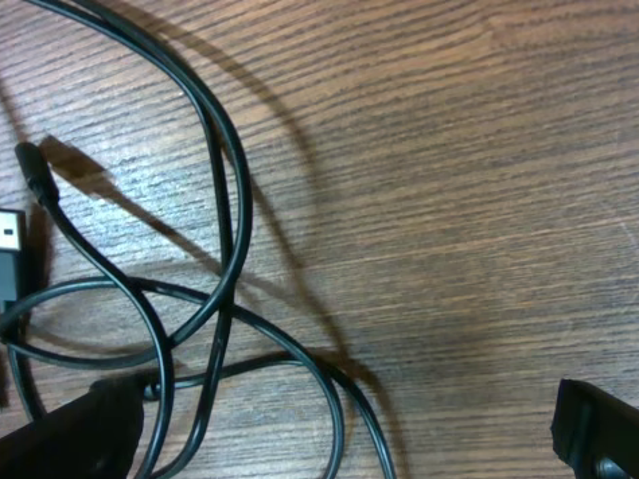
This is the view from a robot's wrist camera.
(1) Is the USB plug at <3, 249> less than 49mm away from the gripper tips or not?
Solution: No
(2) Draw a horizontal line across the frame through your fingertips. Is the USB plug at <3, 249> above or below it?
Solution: Above
